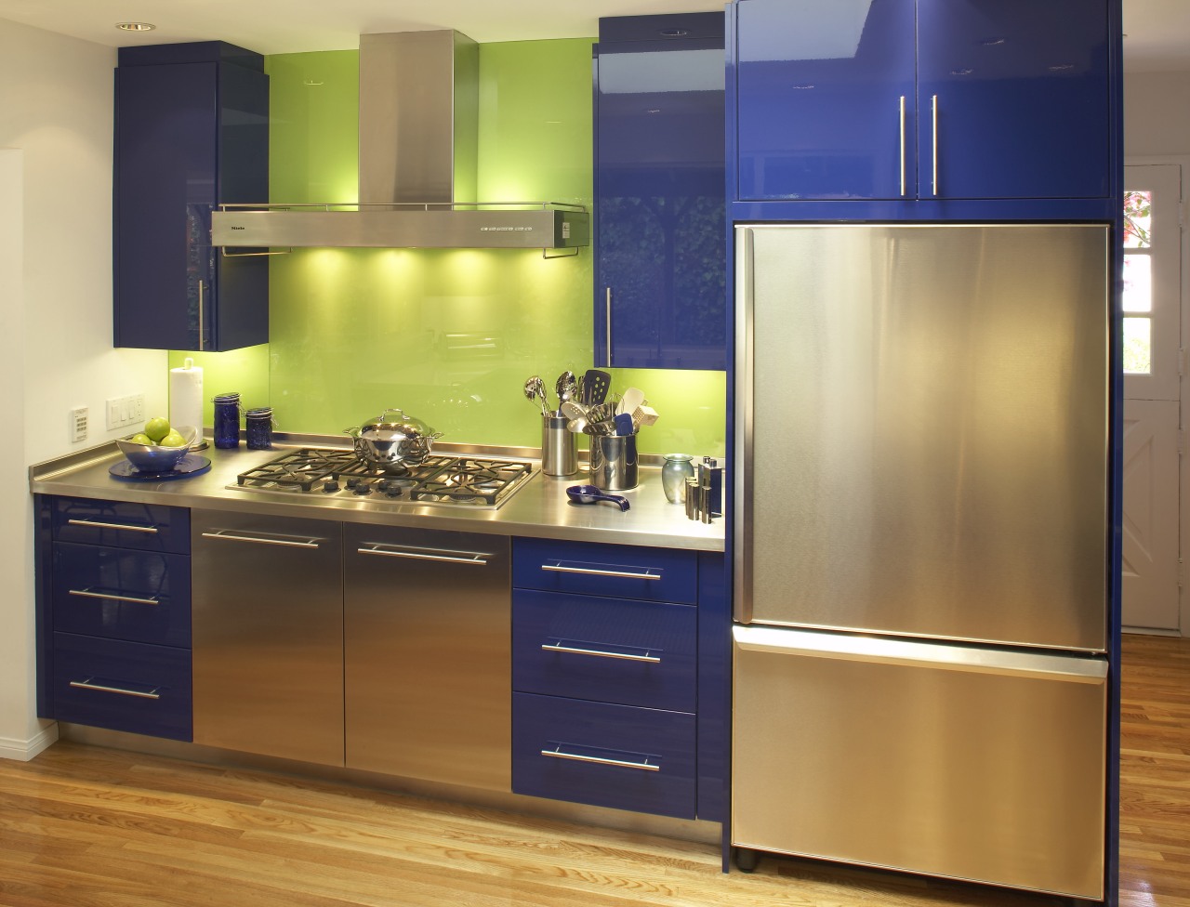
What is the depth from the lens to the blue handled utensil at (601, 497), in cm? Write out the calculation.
Edge pixels: (566, 492), (629, 501)
Physical size across the view: about 18.5 cm
Size in pixels = sqrt((629 - 566)^2 + (501 - 492)^2) = 64 px
Focal length: about 1060 px
Distance from the camera = focal length * physical size / size in pixels = 1060 * 18.5 / 64 = 306.4 cm
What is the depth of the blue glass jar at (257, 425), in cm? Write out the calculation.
Edge pixels: (258, 407), (259, 449)
Physical size across the view: about 15.0 cm
Size in pixels = sqrt((259 - 258)^2 + (449 - 407)^2) = 42 px
Distance from the camera = focal length * physical size / size in pixels = 1060 * 15.0 / 42 = 378.6 cm
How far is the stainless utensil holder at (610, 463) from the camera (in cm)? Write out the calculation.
Edge pixels: (614, 435), (614, 491)
Physical size across the view: about 17.1 cm
Size in pixels = 491 - 435 = 56 px
Distance from the camera = focal length * physical size / size in pixels = 1060 * 17.1 / 56 = 323.7 cm
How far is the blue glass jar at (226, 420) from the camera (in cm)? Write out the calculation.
Edge pixels: (226, 393), (227, 449)
Physical size across the view: about 19.9 cm
Size in pixels = sqrt((227 - 226)^2 + (449 - 393)^2) = 56 px
Distance from the camera = focal length * physical size / size in pixels = 1060 * 19.9 / 56 = 376.7 cm
